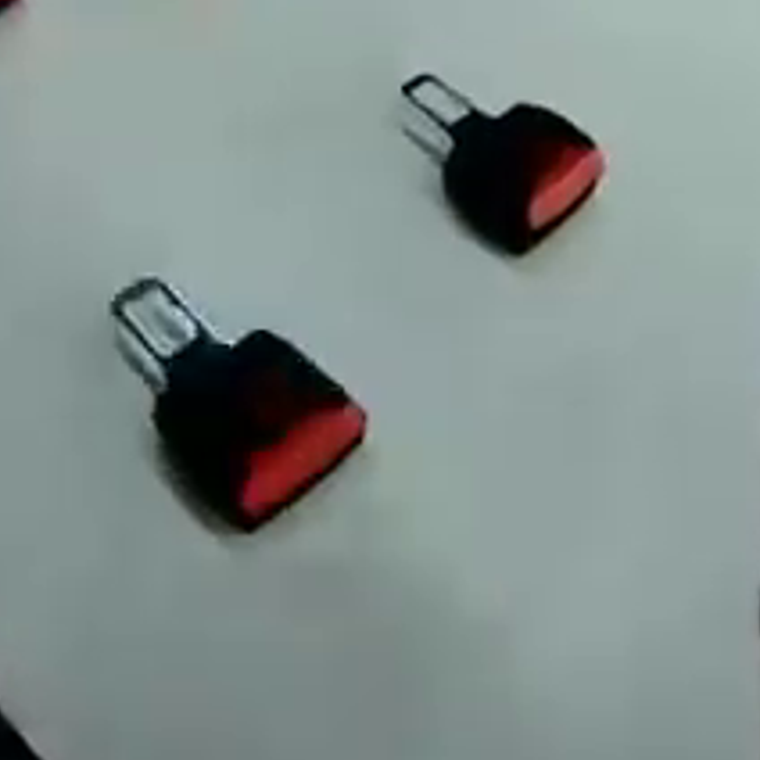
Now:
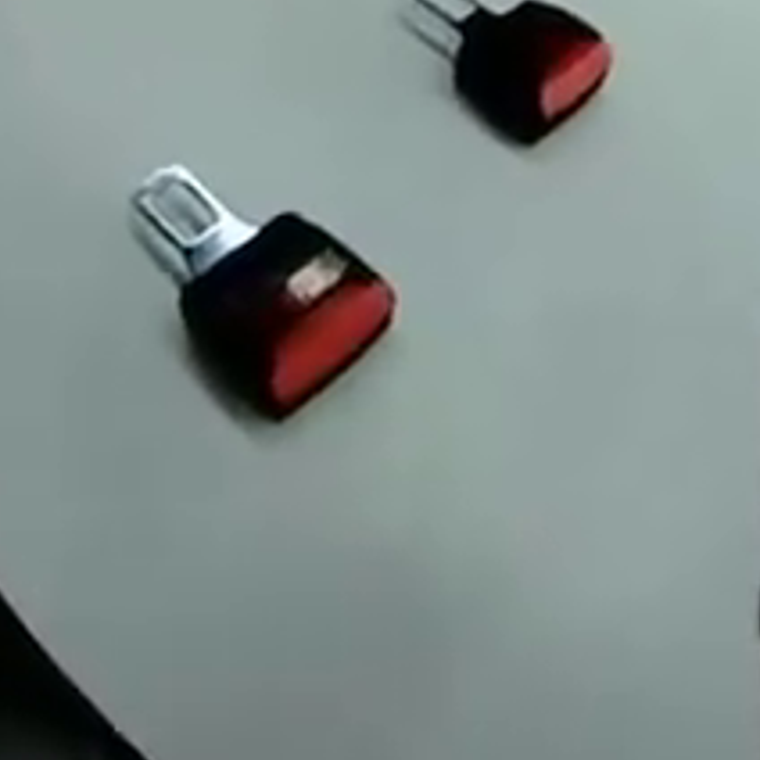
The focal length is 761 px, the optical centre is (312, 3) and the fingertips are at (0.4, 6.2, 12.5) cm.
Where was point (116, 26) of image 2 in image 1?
[106, 118]
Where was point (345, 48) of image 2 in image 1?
[335, 151]
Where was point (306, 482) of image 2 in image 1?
[278, 583]
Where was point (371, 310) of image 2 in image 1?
[342, 429]
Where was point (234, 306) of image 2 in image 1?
[207, 420]
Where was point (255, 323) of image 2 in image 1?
[227, 437]
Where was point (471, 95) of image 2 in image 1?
[459, 202]
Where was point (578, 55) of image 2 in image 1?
[570, 164]
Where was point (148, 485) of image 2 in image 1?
[122, 587]
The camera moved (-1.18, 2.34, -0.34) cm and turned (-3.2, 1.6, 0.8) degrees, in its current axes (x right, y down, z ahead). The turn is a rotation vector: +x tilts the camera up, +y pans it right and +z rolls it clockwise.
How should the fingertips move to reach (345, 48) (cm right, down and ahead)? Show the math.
In image 1: (335, 151)
Lens distortion: small
Without the rotation = (335, 151) rotated by (3.2, -1.6, -0.8) degrees = (315, 107)
Shift in y = 107 − 48 = 59 px
Pixels from centre = 107 − 3 = 104 px
Depth = (focal length × move down − pixels from centre × move ahead) ÷ shift = (761 × 2.34 − 104 × (-0.34)) ÷ 59 = (1780.74 − (-35.36)) ÷ 59 = 1816.1 ÷ 59 = 30.8 cm
Right of the camera = (x − centre x) × depth ÷ focal length = (345 − 312) × 30.8 ÷ 761 = 1.3 cm
Down from the camera = (y − centre y) × depth ÷ focal length = (48 − 3) × 30.8 ÷ 761 = 1.8 cm
From the fingertips = (right, down, depth) − fingertips = (1.3, 1.8, 30.8) − (0.4, 6.2, 12.5) = (0.9, -4.4, 18.3) cm
Between the fingers? no
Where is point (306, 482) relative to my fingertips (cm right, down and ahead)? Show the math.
In image 1: (278, 583)
Lens distortion: too large to triangulate
Depth by eye ≈ 18.1 cm
Right of the camera ≈ -0.2 cm
Down from the camera ≈ 13.3 cm
From the fingertips = (right, down, depth) − fingertips = (-0.2, 13.3, 18.1) − (0.4, 6.2, 12.5) = (-0.6, 7.1, 5.6) cm
Between the fingers? no
